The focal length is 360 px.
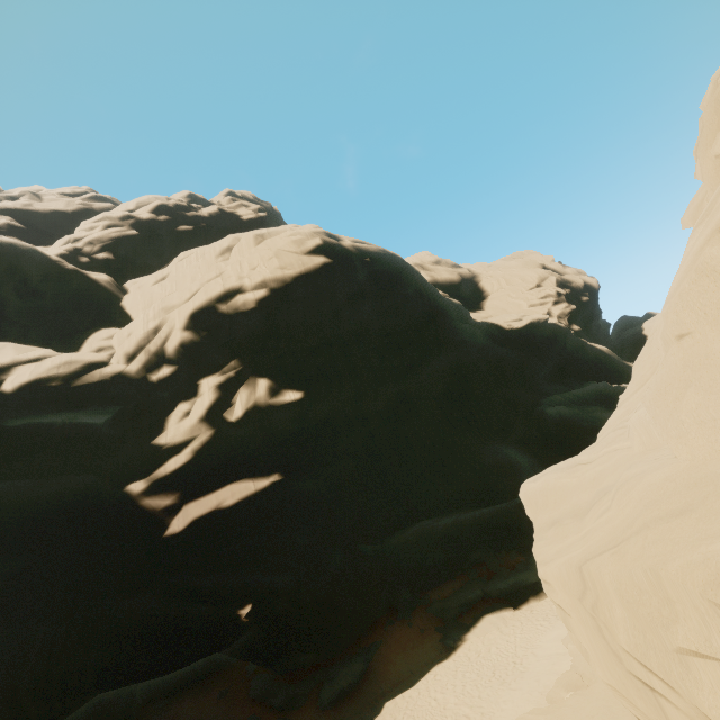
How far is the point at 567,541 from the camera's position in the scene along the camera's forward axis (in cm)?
989

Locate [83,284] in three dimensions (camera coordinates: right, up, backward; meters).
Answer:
(-29.49, 8.11, -38.44)

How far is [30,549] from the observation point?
18859mm

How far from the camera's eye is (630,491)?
25.8ft

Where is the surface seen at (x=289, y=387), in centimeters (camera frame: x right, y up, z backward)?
(-546, -214, -2795)

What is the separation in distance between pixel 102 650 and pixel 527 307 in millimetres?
65043

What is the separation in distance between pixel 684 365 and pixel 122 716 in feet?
105

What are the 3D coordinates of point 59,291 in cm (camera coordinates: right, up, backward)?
(-3153, 713, -3772)

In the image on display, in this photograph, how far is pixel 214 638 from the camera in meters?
18.4

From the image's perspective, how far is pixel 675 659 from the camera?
5500mm

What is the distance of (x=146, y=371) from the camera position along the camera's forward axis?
93.8 feet

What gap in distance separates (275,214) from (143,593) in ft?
218

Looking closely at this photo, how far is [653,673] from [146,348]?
3261cm

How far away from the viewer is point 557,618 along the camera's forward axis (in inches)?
829

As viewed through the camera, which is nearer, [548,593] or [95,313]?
[548,593]

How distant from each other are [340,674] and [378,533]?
816cm

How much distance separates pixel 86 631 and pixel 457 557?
952 inches

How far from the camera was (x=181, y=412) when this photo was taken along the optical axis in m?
27.4

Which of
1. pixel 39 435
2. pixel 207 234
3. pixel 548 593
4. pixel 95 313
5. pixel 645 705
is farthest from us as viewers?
pixel 207 234

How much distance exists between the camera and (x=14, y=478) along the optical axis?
22.4 metres

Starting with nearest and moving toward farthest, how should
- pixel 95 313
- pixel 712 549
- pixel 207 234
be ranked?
pixel 712 549
pixel 95 313
pixel 207 234

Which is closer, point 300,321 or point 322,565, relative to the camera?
point 322,565

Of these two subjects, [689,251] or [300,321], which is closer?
[689,251]
